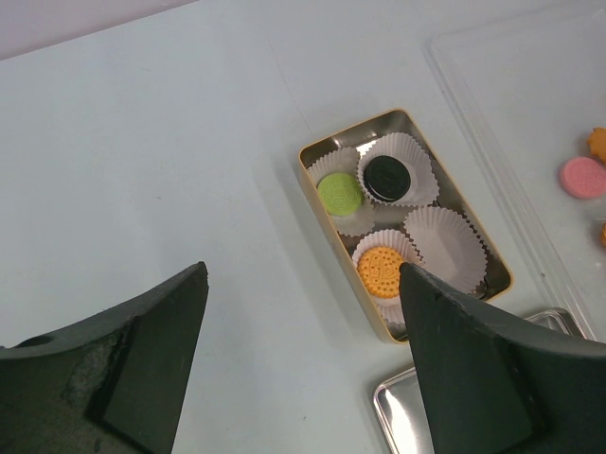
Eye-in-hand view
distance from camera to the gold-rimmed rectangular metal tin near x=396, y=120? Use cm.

35.3 cm.

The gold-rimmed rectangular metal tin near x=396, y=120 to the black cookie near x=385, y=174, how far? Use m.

0.052 m.

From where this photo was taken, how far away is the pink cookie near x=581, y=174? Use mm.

367 mm.

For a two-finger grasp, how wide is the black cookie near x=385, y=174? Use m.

0.045 m.

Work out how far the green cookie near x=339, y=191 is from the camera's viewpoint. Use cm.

36.2 cm.

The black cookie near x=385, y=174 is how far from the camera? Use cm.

35.6 cm.

